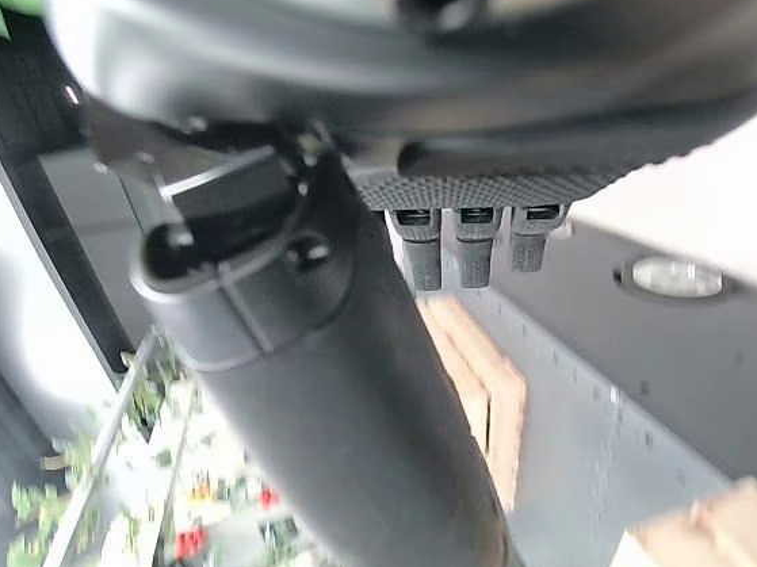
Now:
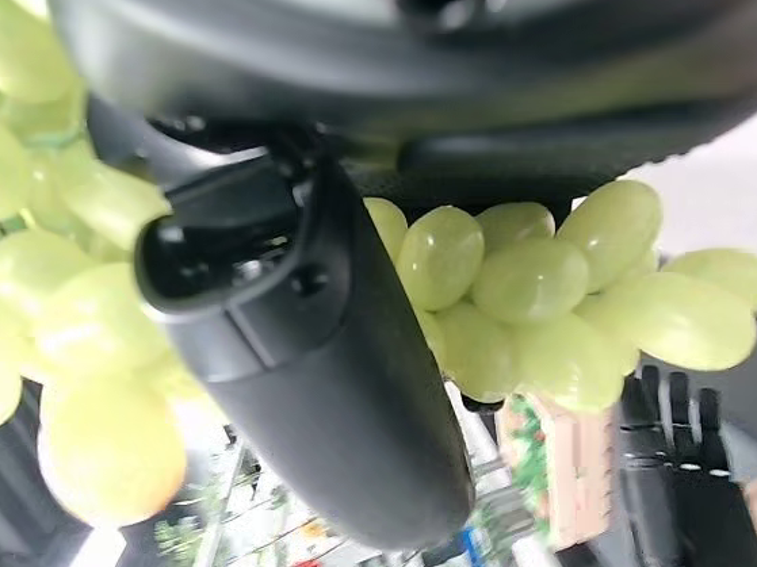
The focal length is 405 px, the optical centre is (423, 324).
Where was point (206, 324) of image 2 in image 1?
moved
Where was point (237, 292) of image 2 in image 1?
moved
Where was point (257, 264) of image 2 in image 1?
moved
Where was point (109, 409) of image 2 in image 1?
out of view
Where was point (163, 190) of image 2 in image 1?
moved
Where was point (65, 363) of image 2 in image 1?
out of view
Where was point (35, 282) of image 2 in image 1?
out of view
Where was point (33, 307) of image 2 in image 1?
out of view
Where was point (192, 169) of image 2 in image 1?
moved
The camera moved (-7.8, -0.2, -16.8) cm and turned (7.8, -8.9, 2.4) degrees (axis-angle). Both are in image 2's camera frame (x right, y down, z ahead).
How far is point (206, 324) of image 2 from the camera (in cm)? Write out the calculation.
Match in image 1: it moved, so can't triangulate
Depth ≈ 4.7 cm
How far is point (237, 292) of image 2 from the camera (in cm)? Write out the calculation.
Match in image 1: it moved, so can't triangulate
Depth ≈ 4.6 cm
